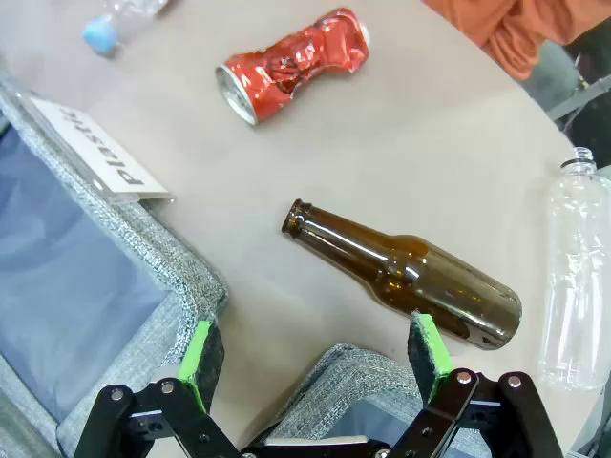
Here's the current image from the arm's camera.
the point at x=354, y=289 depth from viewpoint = 26 centimeters
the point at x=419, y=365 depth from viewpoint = 12 centimeters
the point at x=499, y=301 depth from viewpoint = 23 centimeters
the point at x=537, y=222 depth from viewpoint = 29 centimeters
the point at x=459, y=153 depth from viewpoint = 29 centimeters
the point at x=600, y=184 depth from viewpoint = 32 centimeters
